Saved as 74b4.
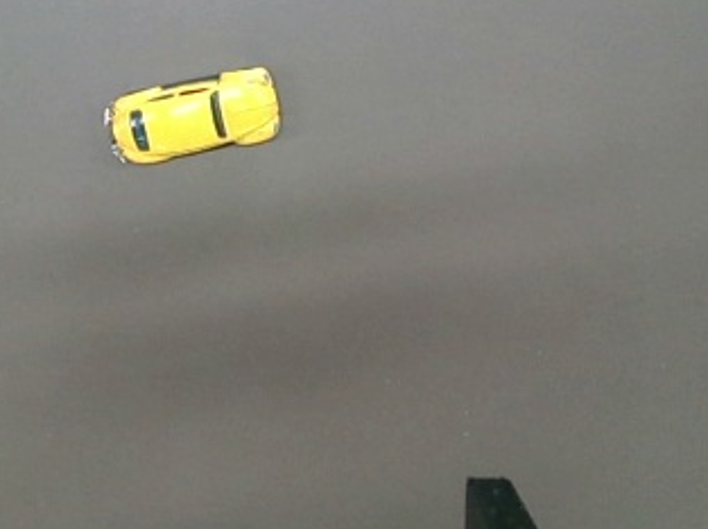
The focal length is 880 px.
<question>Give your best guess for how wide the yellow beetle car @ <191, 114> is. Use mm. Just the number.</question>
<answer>46</answer>
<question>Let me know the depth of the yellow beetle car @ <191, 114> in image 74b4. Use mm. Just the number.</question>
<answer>545</answer>
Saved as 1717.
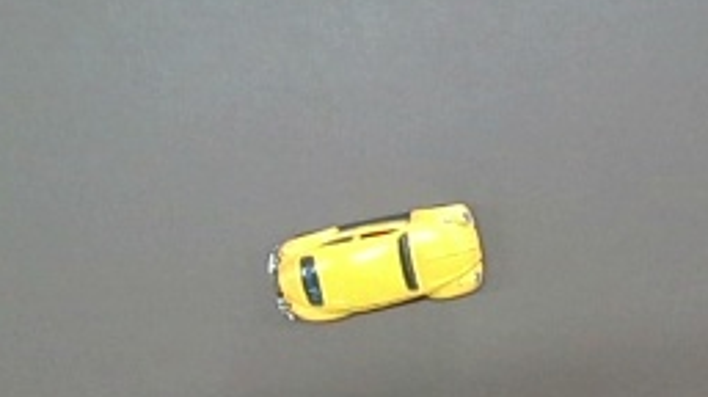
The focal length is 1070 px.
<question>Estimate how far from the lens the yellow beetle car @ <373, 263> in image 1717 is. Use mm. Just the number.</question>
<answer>540</answer>
